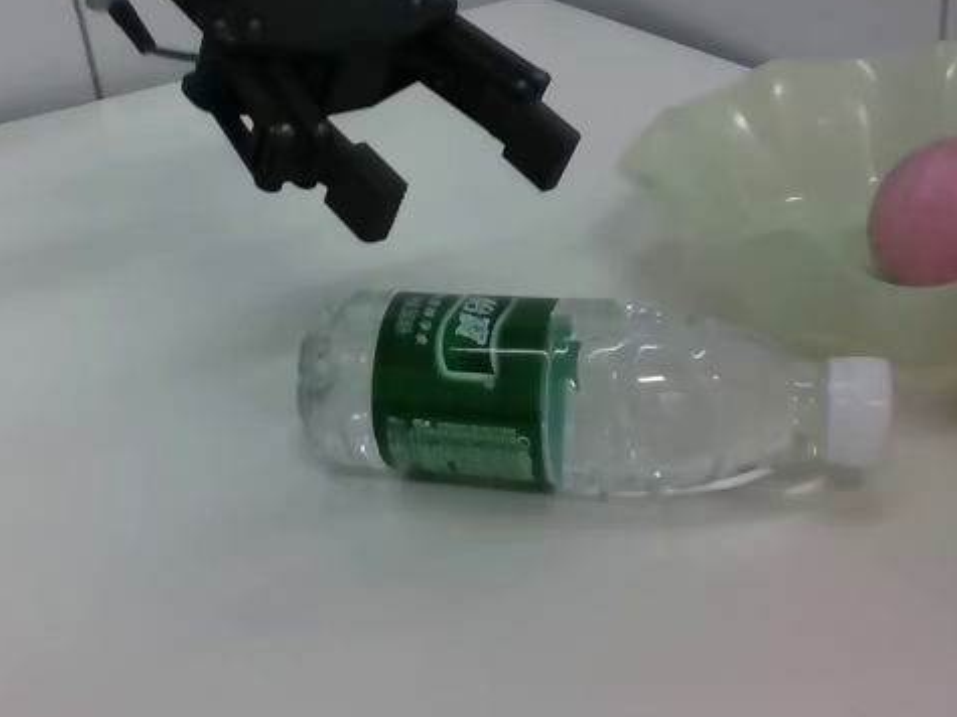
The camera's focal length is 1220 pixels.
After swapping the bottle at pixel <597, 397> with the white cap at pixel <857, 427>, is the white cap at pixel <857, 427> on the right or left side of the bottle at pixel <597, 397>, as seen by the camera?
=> left
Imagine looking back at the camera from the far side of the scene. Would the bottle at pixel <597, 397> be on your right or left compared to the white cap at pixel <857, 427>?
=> right
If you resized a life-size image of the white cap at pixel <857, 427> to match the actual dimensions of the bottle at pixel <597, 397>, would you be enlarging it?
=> yes
